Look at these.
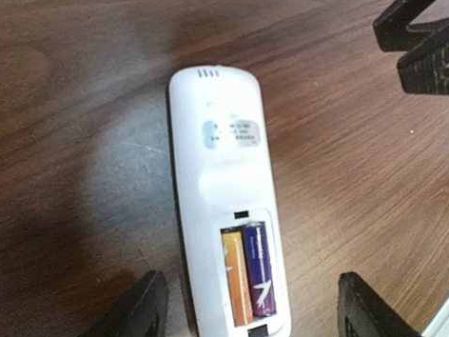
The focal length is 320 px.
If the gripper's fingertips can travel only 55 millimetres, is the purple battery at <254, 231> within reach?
yes

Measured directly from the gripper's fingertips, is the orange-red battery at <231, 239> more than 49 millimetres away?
no

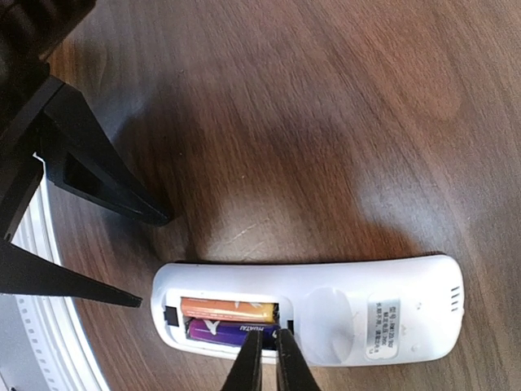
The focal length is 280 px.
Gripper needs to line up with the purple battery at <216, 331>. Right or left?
left

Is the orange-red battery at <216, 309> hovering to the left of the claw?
yes

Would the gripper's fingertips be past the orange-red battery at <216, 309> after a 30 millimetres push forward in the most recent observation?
yes

